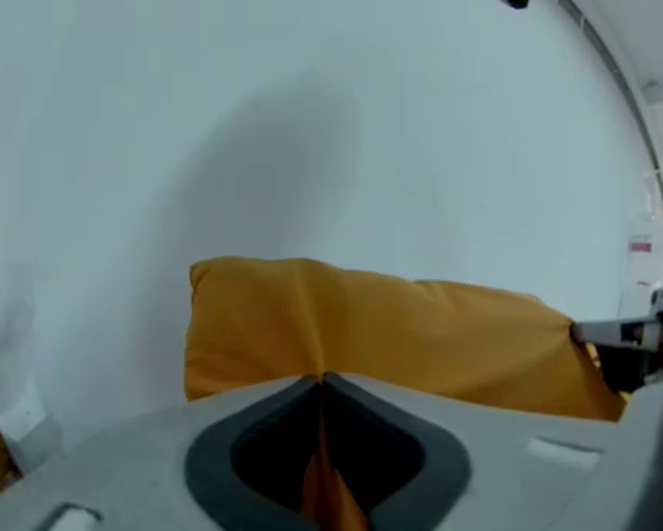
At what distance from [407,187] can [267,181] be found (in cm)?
26.7

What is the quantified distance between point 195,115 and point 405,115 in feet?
1.371

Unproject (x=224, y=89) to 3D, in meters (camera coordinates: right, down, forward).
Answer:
(-0.195, -0.328, 0.343)

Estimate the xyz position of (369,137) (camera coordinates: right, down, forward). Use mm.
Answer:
(74, -249, 413)

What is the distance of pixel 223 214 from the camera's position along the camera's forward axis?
1.161 feet

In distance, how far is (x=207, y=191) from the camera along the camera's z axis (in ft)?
1.135

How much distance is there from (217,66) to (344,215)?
0.393m

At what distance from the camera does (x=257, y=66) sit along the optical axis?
0.356m

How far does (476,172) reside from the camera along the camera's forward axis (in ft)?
1.600

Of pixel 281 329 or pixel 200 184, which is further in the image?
pixel 200 184

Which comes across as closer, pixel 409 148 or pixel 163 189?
pixel 163 189

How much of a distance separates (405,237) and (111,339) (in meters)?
0.592

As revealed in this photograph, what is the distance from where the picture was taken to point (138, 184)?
314 mm

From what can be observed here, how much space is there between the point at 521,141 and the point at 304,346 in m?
0.838

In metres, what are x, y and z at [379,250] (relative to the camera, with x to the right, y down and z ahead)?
(0.090, -0.027, 0.423)

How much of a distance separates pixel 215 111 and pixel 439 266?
528 mm

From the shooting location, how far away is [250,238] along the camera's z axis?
1.203ft

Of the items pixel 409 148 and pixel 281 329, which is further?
pixel 409 148

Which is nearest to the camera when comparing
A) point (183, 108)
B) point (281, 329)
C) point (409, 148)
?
point (281, 329)

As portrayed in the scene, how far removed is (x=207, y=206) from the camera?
34.7 cm

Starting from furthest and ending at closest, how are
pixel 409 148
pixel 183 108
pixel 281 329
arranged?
1. pixel 409 148
2. pixel 183 108
3. pixel 281 329

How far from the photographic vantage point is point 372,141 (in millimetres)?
415

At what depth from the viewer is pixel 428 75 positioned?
452mm
